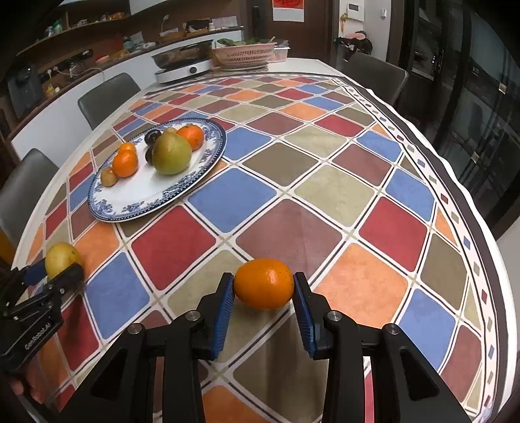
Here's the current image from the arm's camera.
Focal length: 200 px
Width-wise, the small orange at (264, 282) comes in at 3.4 centimetres.
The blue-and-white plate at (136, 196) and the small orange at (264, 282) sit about 19.3 centimetres from each other.
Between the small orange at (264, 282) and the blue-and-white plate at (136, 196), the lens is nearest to the small orange.
